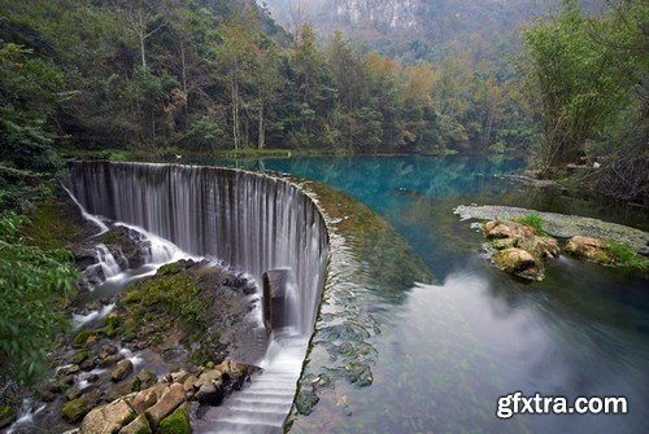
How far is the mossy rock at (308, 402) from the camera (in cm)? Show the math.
Edges: (306, 389), (306, 415)
Physical size ~ 25.8 cm
Apparent size = 415 - 389 = 26 px
Focal length ~ 360 px
Distance = focal length * physical size / apparent size = 360 * 25.8 / 26 = 357.2 cm
